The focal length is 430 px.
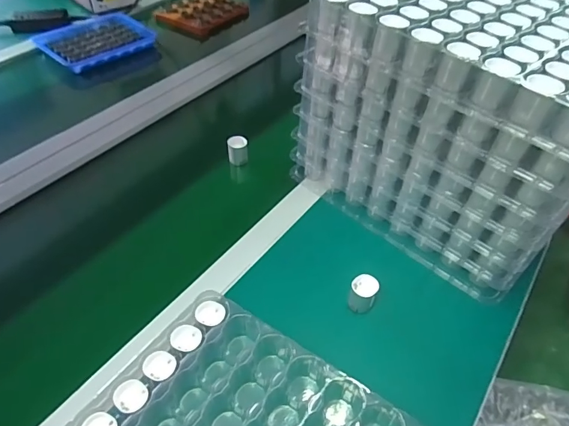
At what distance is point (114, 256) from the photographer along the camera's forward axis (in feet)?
2.060

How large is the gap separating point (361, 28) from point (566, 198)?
0.876ft

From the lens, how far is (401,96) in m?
0.458

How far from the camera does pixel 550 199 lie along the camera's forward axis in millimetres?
402

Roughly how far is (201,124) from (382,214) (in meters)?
1.142

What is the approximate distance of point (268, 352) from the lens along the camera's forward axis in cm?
43.9

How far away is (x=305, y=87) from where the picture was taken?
56.0cm

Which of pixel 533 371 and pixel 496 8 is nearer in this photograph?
pixel 496 8

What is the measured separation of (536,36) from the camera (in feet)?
1.442

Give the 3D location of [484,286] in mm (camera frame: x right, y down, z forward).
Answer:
(244, 90, 511)

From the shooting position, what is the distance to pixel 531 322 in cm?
128.7

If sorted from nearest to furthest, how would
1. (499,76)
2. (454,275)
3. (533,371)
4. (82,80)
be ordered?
(499,76) → (454,275) → (82,80) → (533,371)

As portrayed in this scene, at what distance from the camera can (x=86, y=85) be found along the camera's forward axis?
94.7 cm

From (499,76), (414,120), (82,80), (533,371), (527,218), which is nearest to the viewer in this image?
(499,76)

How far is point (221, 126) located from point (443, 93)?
1301 mm

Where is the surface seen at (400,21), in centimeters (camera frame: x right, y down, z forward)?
(11.7, -19.1, 43.8)

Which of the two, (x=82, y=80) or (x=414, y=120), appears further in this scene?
(x=82, y=80)

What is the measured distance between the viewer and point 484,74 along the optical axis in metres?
0.384

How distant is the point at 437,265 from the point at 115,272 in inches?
17.85

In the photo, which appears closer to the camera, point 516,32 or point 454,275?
point 516,32

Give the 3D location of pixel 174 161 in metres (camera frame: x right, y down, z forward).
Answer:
(-0.386, -0.179, 1.523)

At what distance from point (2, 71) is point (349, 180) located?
0.825 metres

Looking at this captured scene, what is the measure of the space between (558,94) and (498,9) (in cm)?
17.2
